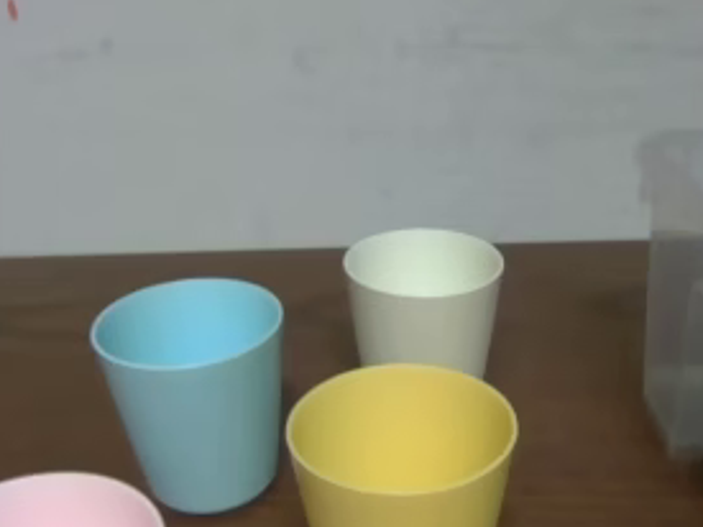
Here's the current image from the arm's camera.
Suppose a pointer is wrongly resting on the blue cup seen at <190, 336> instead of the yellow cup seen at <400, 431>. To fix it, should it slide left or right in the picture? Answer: right
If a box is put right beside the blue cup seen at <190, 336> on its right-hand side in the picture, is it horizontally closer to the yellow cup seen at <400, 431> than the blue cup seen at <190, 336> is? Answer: yes
